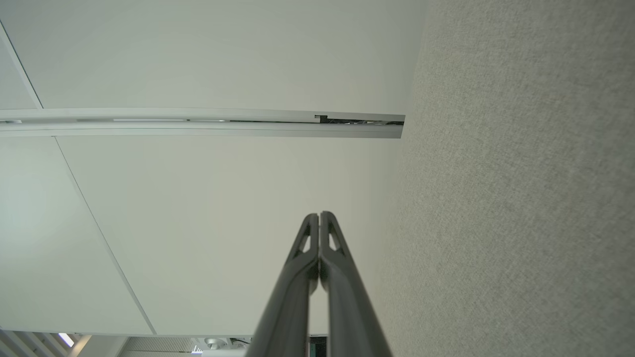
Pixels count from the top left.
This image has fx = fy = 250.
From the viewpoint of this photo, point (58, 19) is 52 cm away.
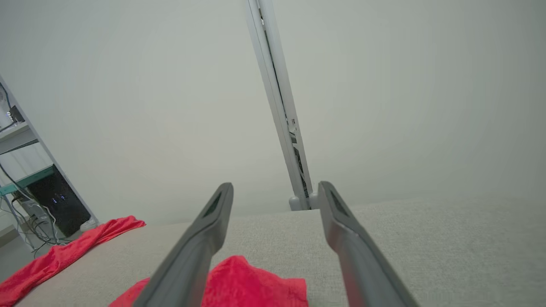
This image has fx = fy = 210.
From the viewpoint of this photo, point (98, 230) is 56 cm away.
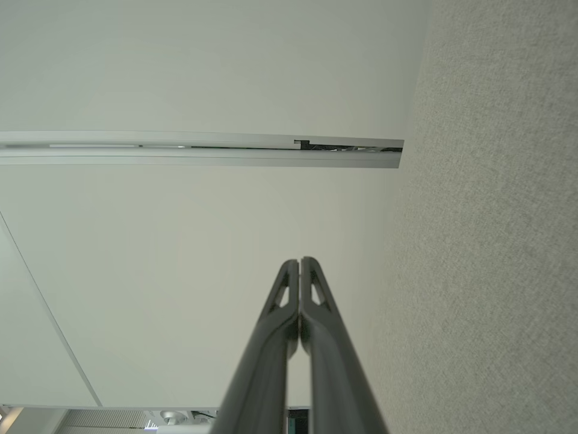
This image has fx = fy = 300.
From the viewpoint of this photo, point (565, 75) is 15 cm away.
